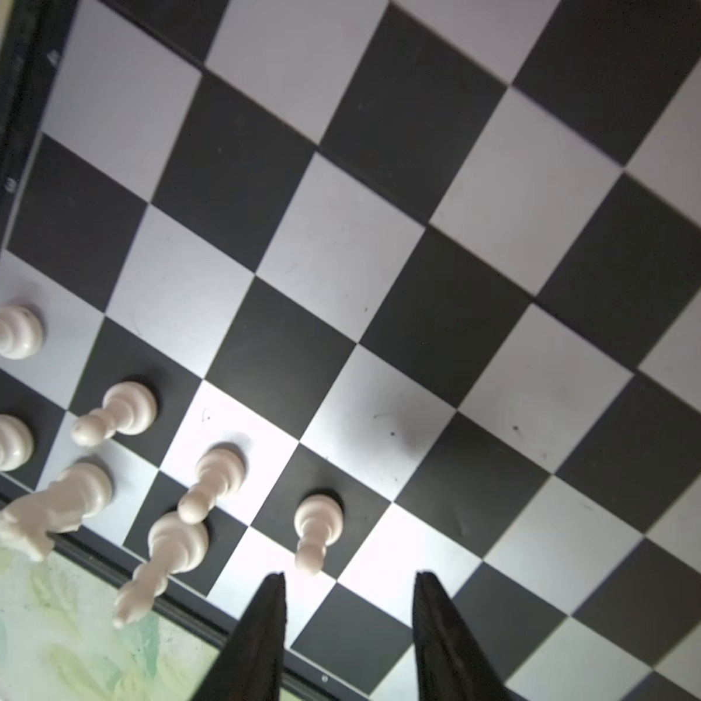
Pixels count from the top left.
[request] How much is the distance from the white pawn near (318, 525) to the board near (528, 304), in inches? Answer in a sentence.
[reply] Measured in 3D, the distance from the white pawn near (318, 525) to the board near (528, 304) is 3.4 inches.
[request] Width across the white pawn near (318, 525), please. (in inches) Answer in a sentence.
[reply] To grasp the white pawn near (318, 525), the gripper must open about 0.5 inches.
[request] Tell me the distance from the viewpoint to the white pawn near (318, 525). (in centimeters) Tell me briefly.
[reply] The depth of the white pawn near (318, 525) is 12.0 centimeters.
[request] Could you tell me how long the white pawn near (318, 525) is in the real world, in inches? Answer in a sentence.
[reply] The real-world length of the white pawn near (318, 525) comes to approximately 0.9 inches.
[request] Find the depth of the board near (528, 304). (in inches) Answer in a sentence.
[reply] The z-distance from the camera to the board near (528, 304) is 4.3 inches.
